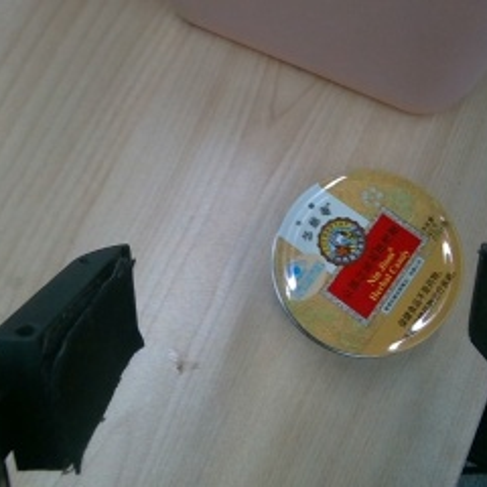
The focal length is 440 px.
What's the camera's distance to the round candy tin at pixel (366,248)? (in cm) It's roughly 16.4 cm from the lens.
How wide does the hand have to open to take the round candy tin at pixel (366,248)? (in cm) 6.8 cm wide.
